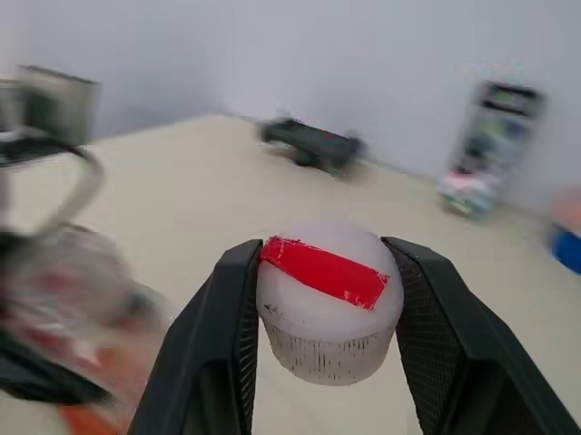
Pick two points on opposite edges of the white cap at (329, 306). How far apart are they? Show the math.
Actual span: about 3.9 cm
Edge pixels: (329, 221), (329, 385)
Span in the image = 385 - 221 = 164 px
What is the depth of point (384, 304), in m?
0.074
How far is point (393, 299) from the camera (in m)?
0.075
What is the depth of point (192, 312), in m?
0.067
